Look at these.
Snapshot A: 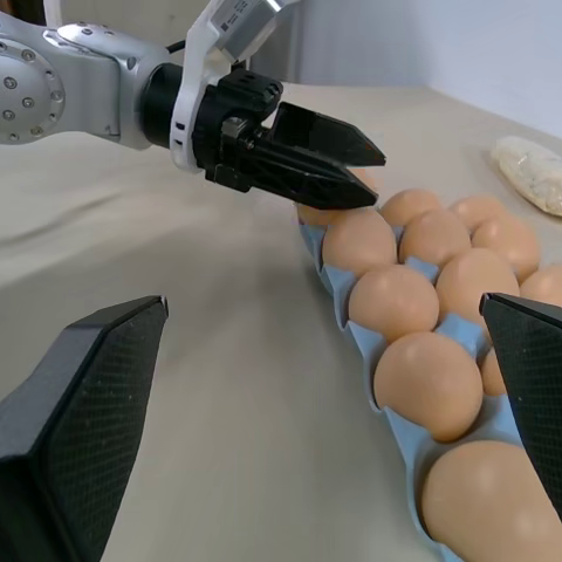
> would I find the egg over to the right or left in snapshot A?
right
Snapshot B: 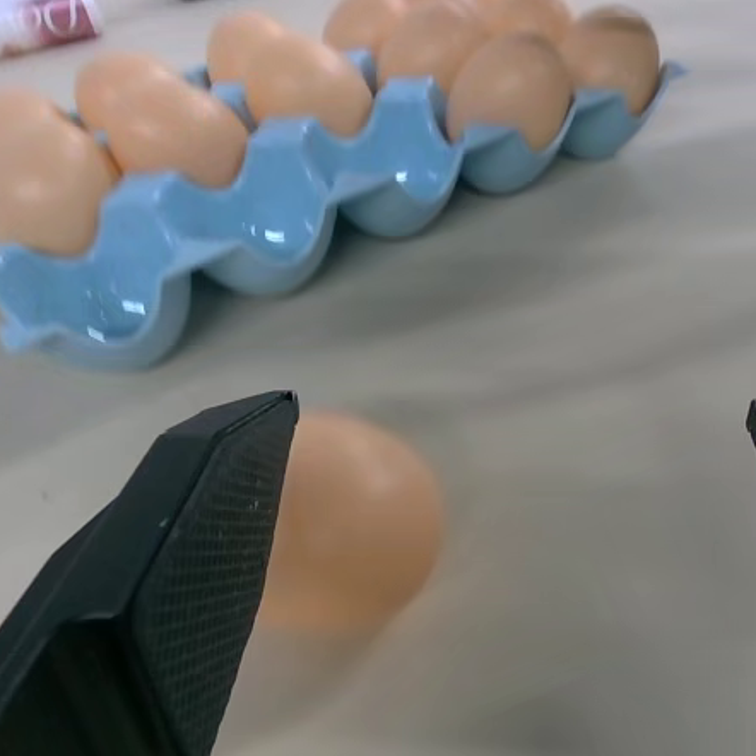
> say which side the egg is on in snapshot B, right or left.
right
